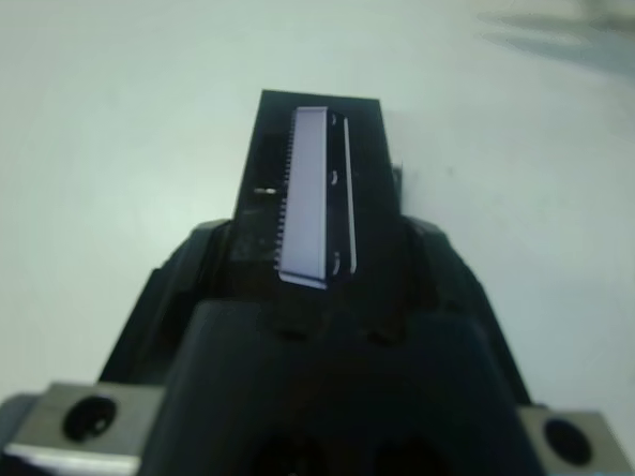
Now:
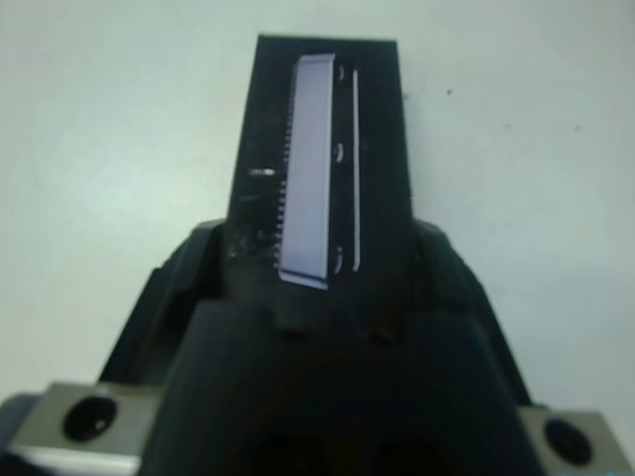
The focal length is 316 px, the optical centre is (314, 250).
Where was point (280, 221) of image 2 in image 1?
moved
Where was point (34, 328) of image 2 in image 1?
hidden
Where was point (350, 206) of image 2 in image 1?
moved
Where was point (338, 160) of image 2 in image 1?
moved
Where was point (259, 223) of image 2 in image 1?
moved
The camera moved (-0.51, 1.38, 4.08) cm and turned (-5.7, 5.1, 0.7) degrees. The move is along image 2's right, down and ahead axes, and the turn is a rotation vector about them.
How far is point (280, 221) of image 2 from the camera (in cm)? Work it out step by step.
Match in image 1: it moved, so can't triangulate
Depth by eye: about 9.5 cm
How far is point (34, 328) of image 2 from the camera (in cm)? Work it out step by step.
Match in image 1: hidden, so can't triangulate
Depth by eye: about 13.0 cm
